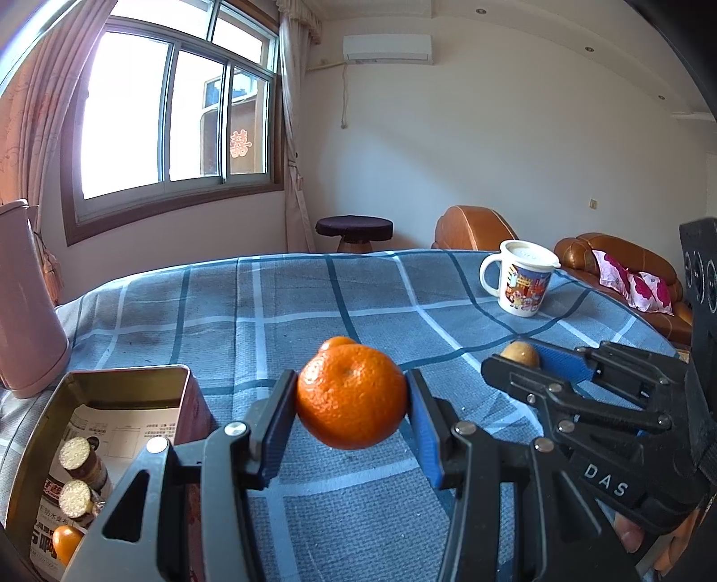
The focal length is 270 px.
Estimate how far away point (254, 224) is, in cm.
184.1
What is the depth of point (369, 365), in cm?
10.5
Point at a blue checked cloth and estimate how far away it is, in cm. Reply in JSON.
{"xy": [339, 516], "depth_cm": 12.8}
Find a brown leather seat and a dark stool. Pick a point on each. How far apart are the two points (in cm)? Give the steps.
Brown leather seat: at (576, 255), depth ≈ 170.0 cm
Dark stool: at (357, 231), depth ≈ 195.6 cm
Gap in the image plane ≈ 186.2 cm
Depth gap = 195.6 − 170.0 = 25.6 cm
Total distance = √(gap in the image plane² + depth gap²) = √(186.2² + 25.6²) = 188.0 cm
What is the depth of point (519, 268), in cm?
33.0
